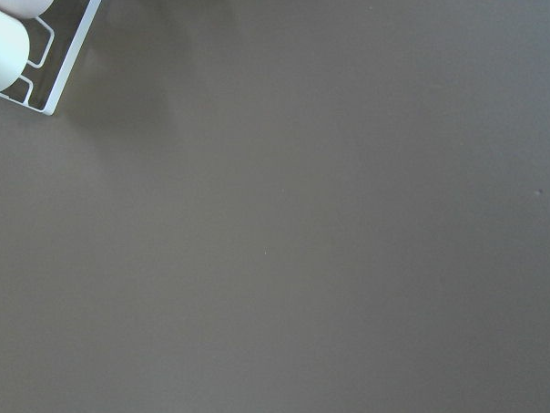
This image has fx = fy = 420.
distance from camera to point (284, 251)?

Around 418 millimetres

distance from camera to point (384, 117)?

Around 415 millimetres

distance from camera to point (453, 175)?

Around 404 millimetres

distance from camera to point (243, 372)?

Around 416 millimetres

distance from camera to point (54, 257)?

Around 447 millimetres

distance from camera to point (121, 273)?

Around 437 millimetres

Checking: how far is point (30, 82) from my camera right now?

Around 447 millimetres

